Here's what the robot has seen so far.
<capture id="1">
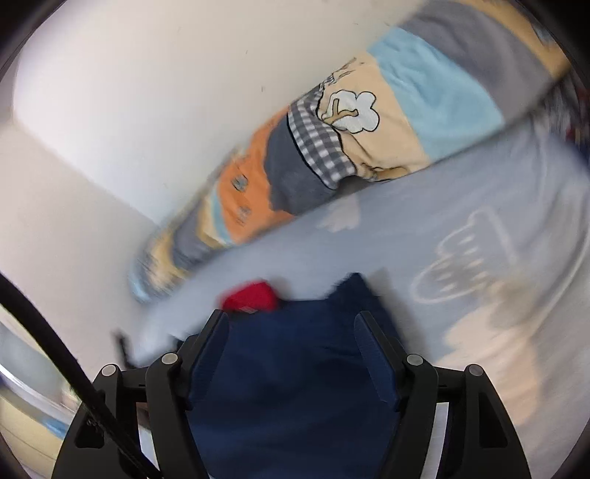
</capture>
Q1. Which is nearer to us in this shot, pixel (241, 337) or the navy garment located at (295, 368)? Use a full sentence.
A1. Measured from the camera, the closer of pixel (241, 337) and the navy garment located at (295, 368) is the navy garment located at (295, 368).

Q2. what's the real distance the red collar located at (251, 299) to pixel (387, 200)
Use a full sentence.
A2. The vector from the red collar located at (251, 299) to pixel (387, 200) has a length of 27.6 centimeters.

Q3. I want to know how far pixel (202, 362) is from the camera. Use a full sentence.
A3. From the viewpoint of this photo, pixel (202, 362) is 7.6 centimeters away.

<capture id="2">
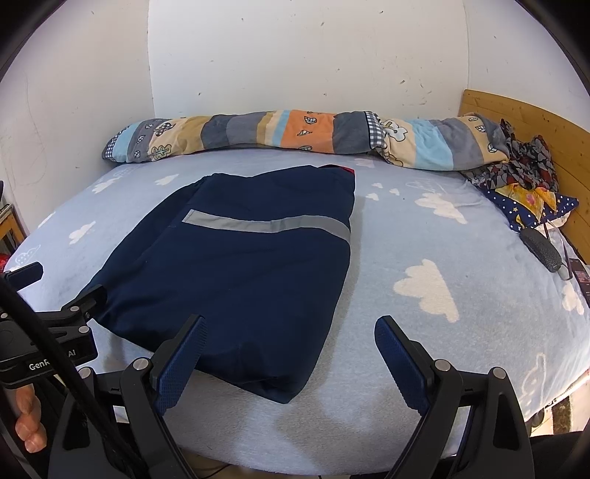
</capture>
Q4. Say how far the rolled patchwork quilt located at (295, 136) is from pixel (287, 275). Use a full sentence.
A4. Taking depth into account, the rolled patchwork quilt located at (295, 136) and pixel (287, 275) are 62.1 centimeters apart.

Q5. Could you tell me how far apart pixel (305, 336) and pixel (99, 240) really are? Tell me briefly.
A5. The distance of pixel (305, 336) from pixel (99, 240) is about 46.4 centimeters.

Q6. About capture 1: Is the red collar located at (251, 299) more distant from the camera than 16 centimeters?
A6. yes

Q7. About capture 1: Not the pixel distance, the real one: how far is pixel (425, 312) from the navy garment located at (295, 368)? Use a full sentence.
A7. Taking depth into account, pixel (425, 312) and the navy garment located at (295, 368) are 16.3 centimeters apart.

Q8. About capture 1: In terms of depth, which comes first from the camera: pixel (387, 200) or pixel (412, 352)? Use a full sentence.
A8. Of pixel (387, 200) and pixel (412, 352), the camera is closer to pixel (412, 352).

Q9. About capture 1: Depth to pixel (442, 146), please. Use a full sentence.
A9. The estimated depth of pixel (442, 146) from the camera is 22.5 centimeters.

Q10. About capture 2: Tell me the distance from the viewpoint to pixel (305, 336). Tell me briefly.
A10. The distance from the camera to pixel (305, 336) is 16.0 centimeters.

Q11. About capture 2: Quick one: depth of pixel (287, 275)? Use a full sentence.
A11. Seen from the camera, pixel (287, 275) lies at a depth of 19.6 centimeters.

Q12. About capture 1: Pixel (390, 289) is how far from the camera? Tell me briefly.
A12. Looking through the camera, pixel (390, 289) is about 23.5 centimeters away.

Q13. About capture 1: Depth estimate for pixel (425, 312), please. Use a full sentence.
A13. Seen from the camera, pixel (425, 312) lies at a depth of 19.1 centimeters.

